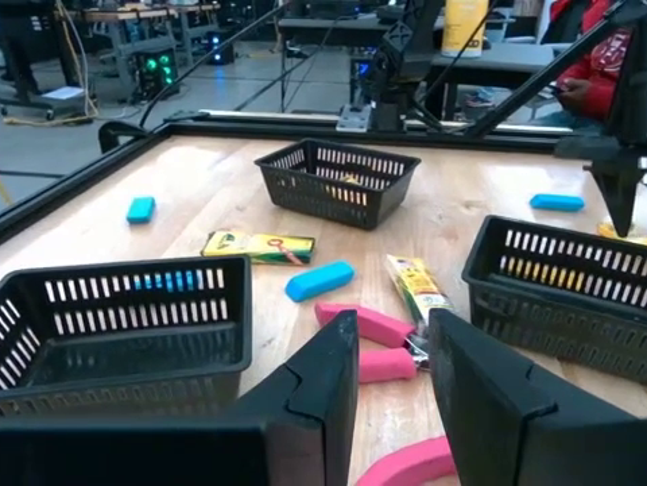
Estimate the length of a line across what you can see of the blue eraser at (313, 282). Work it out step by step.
Actual size ~ 6.2 cm
Opposite edges: (284, 293), (353, 268)
Size in pixels = sqrt((353 - 284)**2 + (293 - 268)**2) = 73 px
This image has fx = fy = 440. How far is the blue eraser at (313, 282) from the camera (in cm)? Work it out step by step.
Depth = focal length * actual size / size in pixels = 440 * 6.2 / 73 = 37.4 cm
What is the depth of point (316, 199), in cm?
47.2
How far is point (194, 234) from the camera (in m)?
0.450
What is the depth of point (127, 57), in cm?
440.4
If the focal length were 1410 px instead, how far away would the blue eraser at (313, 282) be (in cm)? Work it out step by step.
Depth = focal length * actual size / size in pixels = 1410 * 6.2 / 73 = 119.8 cm
